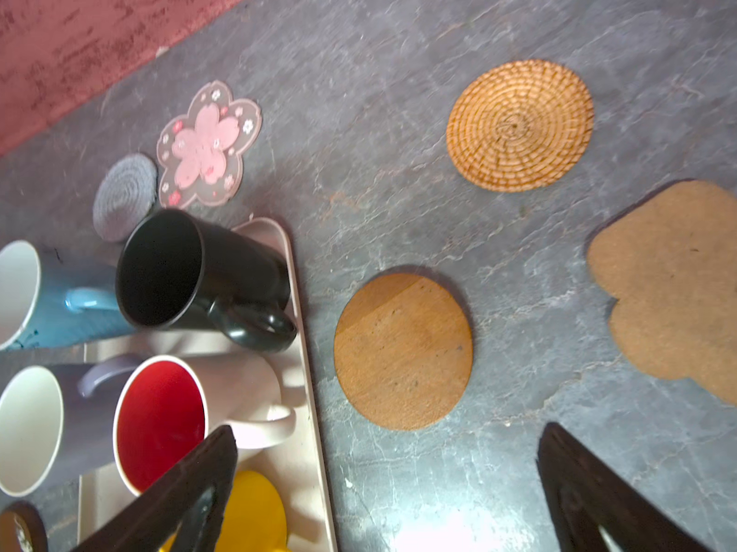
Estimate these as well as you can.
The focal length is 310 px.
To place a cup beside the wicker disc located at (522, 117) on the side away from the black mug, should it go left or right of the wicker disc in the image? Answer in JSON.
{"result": "right"}

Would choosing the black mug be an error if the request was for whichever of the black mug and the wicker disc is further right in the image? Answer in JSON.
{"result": "yes"}

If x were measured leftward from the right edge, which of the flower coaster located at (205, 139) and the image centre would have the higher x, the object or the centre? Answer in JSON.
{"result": "the object"}

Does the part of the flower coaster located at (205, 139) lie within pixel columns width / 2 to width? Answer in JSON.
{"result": "no"}

